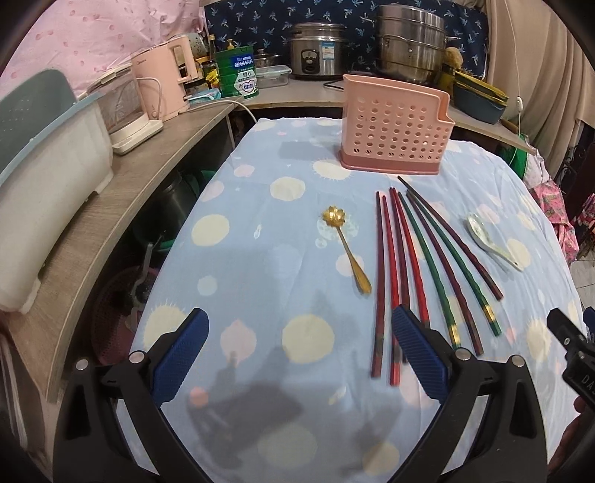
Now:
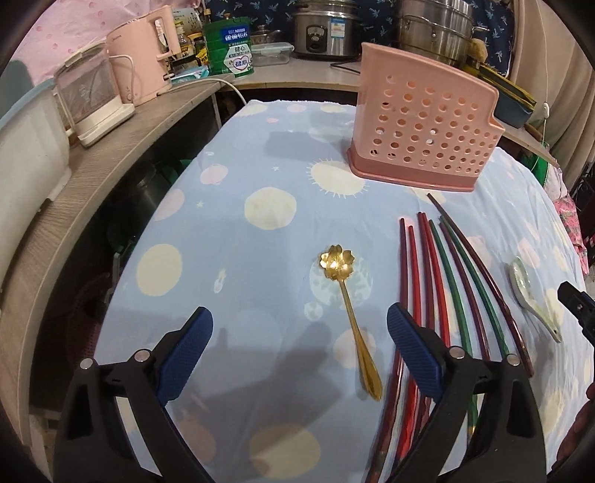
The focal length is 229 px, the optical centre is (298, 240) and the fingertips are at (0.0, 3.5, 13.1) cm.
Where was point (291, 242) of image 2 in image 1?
[303, 206]
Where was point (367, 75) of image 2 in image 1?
[346, 97]
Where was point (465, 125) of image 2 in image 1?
[419, 124]
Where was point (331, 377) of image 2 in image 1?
[335, 293]
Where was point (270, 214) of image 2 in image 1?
[287, 192]
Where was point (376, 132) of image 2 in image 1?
[356, 136]
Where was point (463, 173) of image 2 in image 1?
[425, 160]
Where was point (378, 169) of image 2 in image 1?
[360, 162]
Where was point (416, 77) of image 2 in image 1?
[378, 96]
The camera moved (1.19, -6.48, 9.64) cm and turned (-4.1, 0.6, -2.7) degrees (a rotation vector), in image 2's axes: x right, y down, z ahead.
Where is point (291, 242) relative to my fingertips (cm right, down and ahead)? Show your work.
Match in image 1: (303, 206)
Lens distortion: small
Without the rotation = (303, 206) rotated by (4.1, -0.6, 2.7) degrees = (303, 189)
Parallax in y = 189 - 242 = -53 px
Pixels from centre = 189 - 240 = -51 px
Depth = (focal length × move down - pixels from centre × move ahead) / parallax = (229 × (-6.48) - (-51) × 9.64) / (-53) = (-1483.92 - (-491.64)) / (-53) = -992.28 / (-53) = 18.7 cm
Right of the camera = (x - centre x) × depth / focal length = (291 - 298) × 18.7 / 229 = -0.6 cm
Down from the camera = (y - centre y) × depth / focal length = (242 - 240) × 18.7 / 229 = 0.2 cm
Offset = (right, down, depth) - fingertips = (-0.6, 0.2, 18.7) - (0.0, 3.5, 13.1) = (-0.6, -3.3, 5.6) cm
Between the fingers? no
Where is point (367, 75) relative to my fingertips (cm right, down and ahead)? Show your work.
Match in image 1: (346, 97)
Lens distortion: too large to triangulate
Estimated depth ≈ 16.6 cm
Right of the camera ≈ 6.5 cm
Down from the camera ≈ -15.5 cm
Offset = (right, down, depth) - fingertips = (6.5, -15.5, 16.6) - (0.0, 3.5, 13.1) = (6.5, -19.0, 3.5) cm
Between the fingers? no
